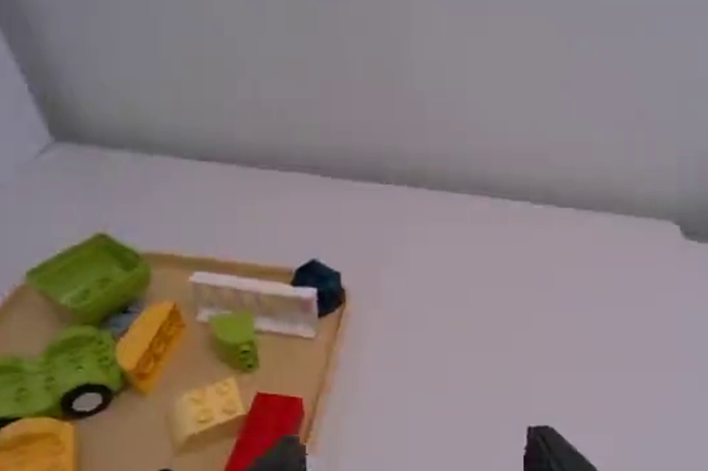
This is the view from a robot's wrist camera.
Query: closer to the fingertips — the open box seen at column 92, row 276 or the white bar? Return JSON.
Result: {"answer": "white bar"}
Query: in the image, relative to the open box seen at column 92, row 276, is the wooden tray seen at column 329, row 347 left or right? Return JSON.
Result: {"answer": "right"}
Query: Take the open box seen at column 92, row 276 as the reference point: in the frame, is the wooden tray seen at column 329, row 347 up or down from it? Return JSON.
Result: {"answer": "down"}
